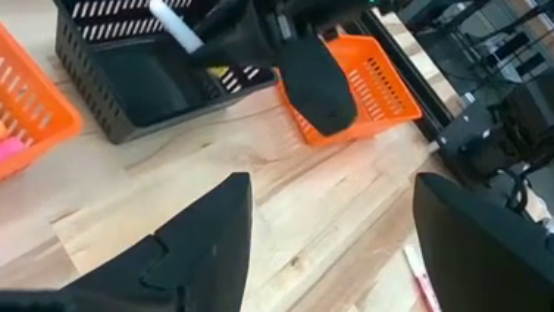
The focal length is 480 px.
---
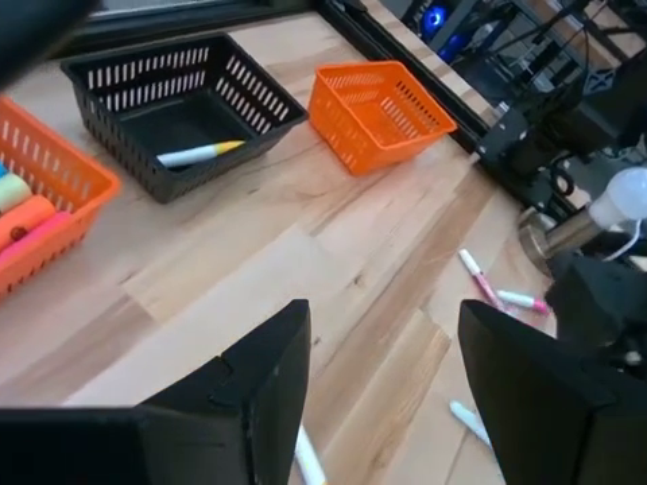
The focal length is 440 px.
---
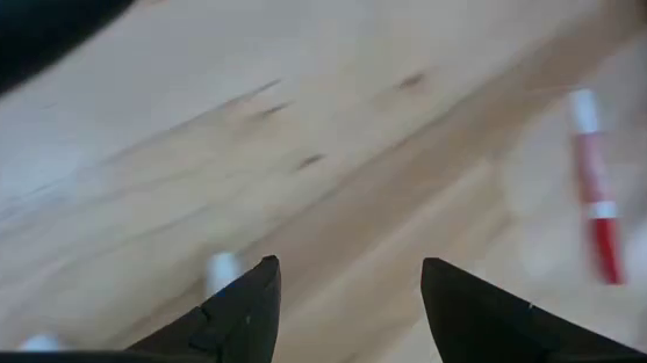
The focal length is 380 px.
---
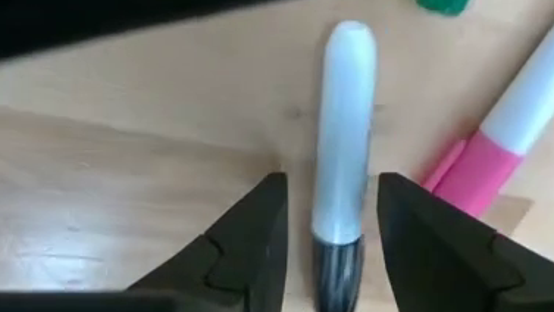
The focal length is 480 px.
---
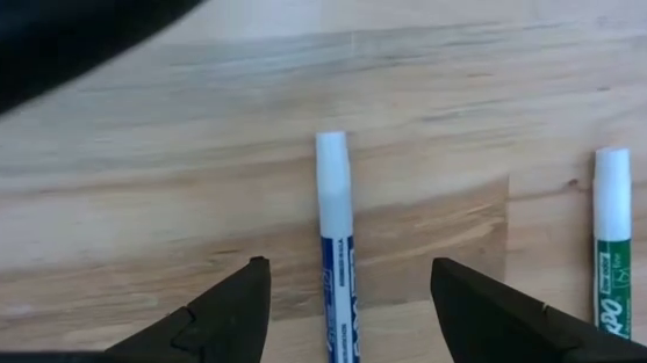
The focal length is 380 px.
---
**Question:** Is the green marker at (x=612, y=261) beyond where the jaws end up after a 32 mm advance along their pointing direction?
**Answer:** Nope.

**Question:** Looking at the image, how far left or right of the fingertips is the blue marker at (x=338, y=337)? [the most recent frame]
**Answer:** 4 mm to the left.

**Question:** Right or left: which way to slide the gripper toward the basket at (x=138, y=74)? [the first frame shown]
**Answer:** Left.

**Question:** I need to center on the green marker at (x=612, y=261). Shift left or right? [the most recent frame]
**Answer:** Right.

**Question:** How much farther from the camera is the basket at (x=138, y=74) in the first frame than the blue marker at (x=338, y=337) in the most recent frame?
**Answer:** 270 mm.

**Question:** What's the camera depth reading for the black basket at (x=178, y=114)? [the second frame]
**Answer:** 381 mm.

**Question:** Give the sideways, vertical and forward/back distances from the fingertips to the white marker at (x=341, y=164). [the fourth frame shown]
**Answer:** 0 mm to the right, 9 mm up, 2 mm back.

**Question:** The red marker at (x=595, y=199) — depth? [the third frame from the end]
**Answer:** 257 mm.

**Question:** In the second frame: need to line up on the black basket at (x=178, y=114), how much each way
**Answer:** 161 mm to the left, 35 mm up.

